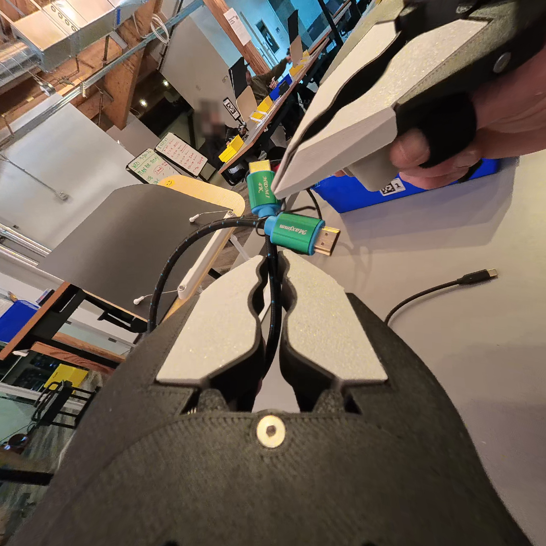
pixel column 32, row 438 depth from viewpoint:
4218 millimetres
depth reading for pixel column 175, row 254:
170 millimetres
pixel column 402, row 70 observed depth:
99 millimetres
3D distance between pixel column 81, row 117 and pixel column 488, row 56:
5589 millimetres
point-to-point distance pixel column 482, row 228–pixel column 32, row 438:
6870 millimetres
